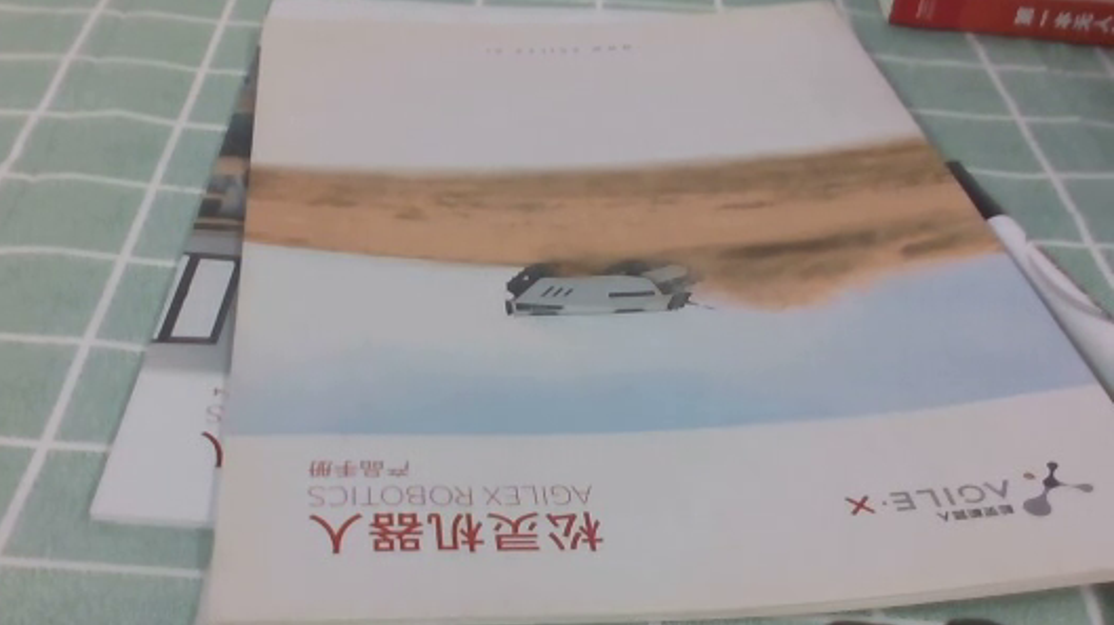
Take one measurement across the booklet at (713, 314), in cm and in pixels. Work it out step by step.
Actual size ≈ 22.4 cm
Opposite edges: (241, 314), (1047, 314)
Size in the image = 1047 - 241 = 806 px
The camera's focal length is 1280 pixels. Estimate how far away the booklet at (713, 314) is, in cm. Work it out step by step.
Distance from the camera = focal length · actual size / size in the image = 1280 · 22.4 / 806 = 35.6 cm
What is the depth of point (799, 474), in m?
0.31
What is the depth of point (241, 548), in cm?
29.8
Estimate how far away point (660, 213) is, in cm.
40.3
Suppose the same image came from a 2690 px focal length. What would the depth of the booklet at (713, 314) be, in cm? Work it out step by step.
Distance from the camera = focal length · actual size / size in the image = 2690 · 22.4 / 806 = 74.8 cm
